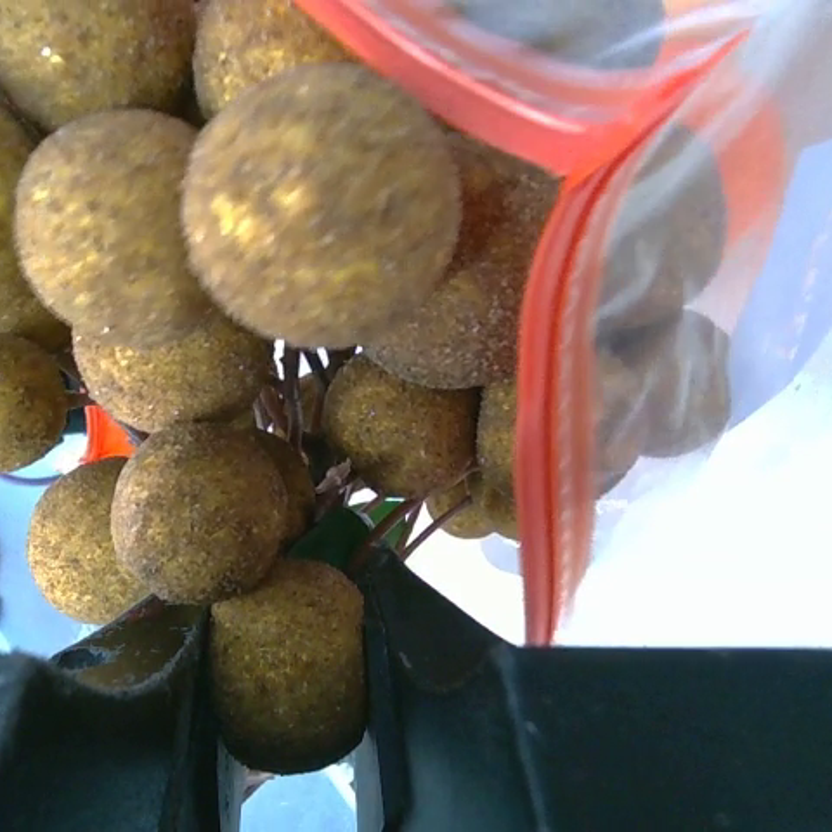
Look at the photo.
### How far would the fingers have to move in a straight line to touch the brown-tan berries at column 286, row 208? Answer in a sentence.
The distance separating the brown-tan berries at column 286, row 208 from the fingertips is 0.09 m.

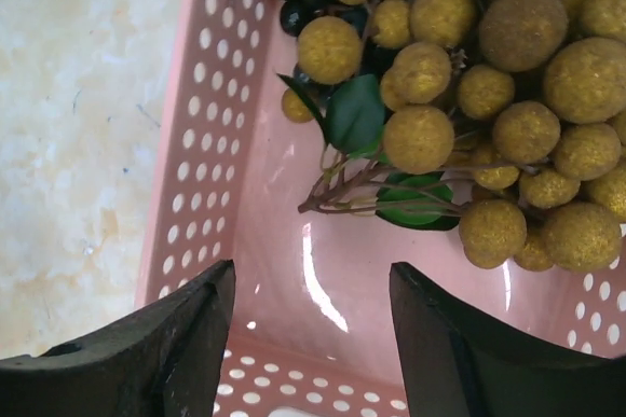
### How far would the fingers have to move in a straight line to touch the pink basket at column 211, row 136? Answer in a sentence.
The distance separating the pink basket at column 211, row 136 from the fingertips is 0.10 m.

